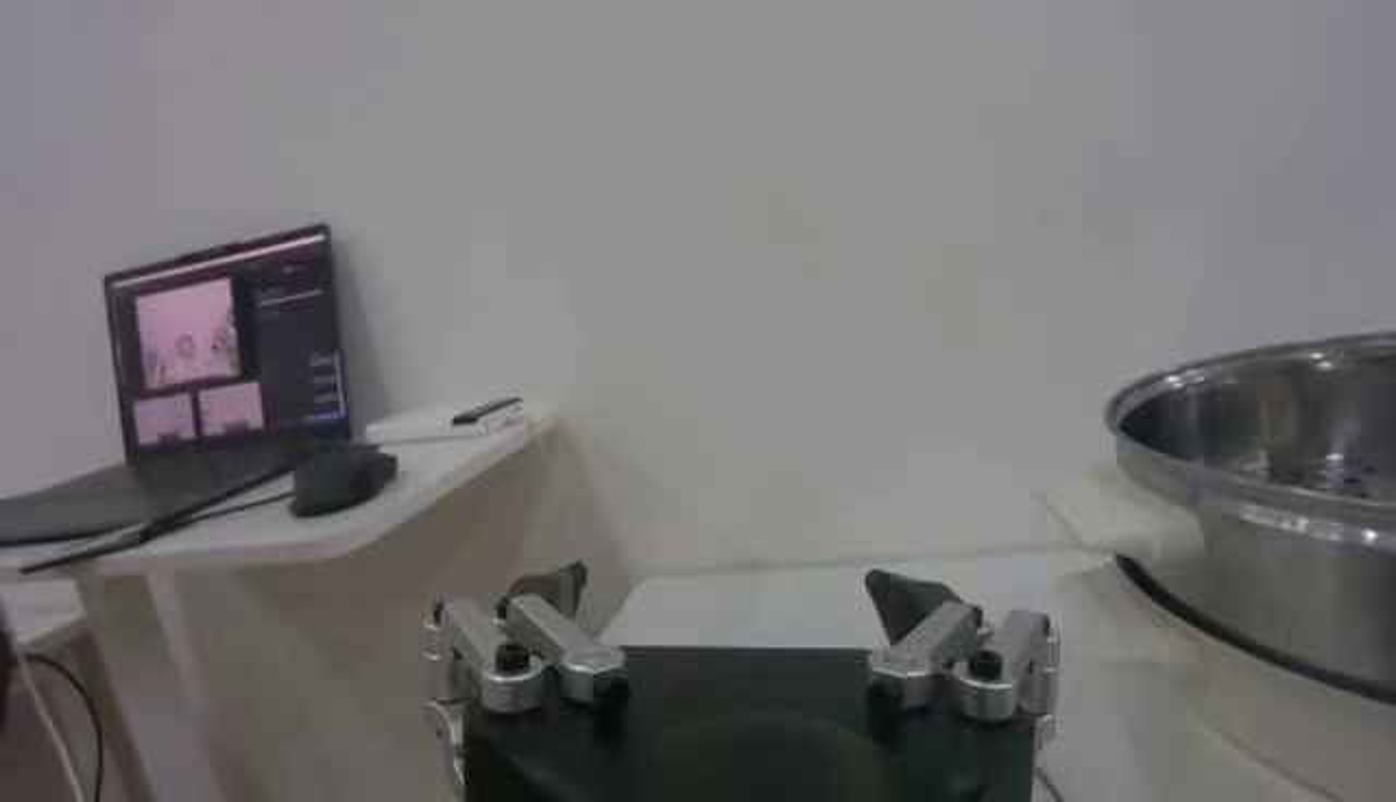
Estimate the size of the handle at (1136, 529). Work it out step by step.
Actual size ≈ 6.6 cm
Edges: (1060, 483), (1179, 556)
Apparent size = √((1179 − 1060)² + (556 − 483)²) = 140 px
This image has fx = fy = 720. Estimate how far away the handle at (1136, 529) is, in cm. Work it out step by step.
Distance from the camera = focal length × actual size ÷ apparent size = 720 × 6.6 ÷ 140 = 33.9 cm
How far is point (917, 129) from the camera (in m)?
0.660
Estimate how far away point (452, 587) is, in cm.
89.0
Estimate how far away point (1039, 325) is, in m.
0.664
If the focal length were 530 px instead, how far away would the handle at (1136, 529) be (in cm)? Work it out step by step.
Distance from the camera = focal length × actual size ÷ apparent size = 530 × 6.6 ÷ 140 = 25.0 cm
